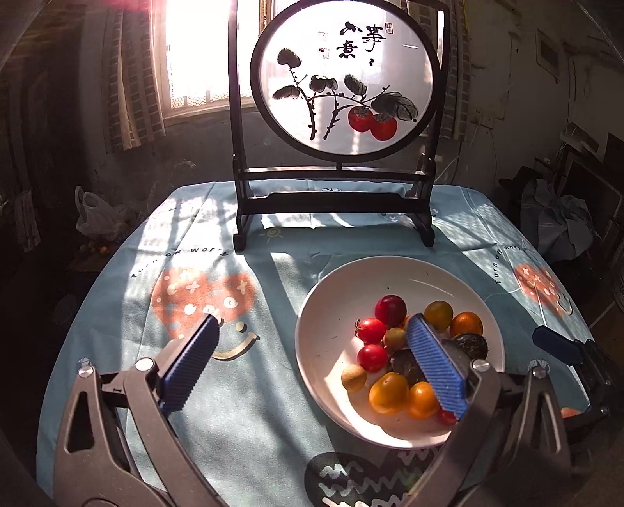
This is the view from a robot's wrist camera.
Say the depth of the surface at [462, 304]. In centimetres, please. About 28.4 centimeters from the camera.
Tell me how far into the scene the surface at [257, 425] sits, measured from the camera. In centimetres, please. Somewhere near 18.3 centimeters.
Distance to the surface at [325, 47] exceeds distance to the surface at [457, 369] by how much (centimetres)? Just about 20.6 centimeters.
